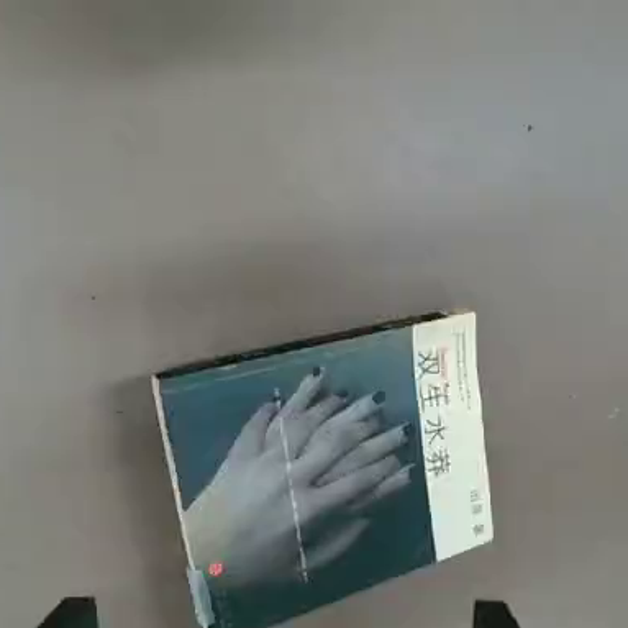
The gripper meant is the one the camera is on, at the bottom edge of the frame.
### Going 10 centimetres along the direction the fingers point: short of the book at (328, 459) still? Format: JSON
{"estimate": true}

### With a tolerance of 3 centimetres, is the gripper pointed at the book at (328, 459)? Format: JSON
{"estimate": true}

